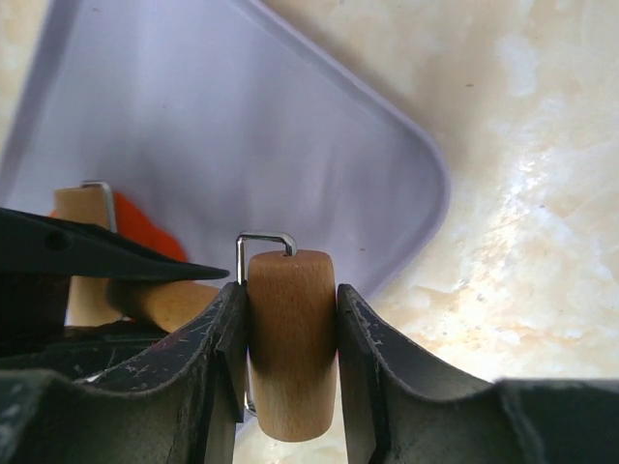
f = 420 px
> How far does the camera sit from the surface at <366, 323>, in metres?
0.105 metres
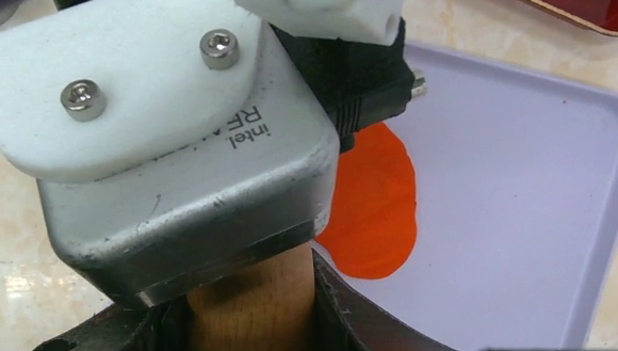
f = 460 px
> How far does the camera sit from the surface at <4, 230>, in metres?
0.242 metres
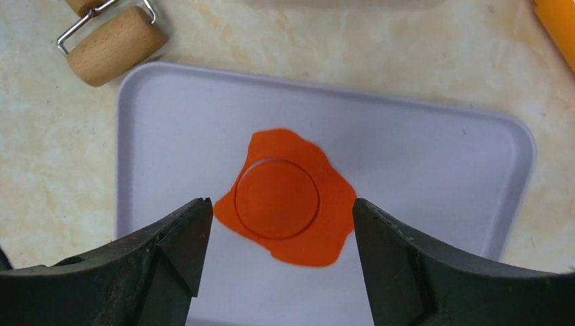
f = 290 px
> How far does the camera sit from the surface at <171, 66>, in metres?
0.206 metres
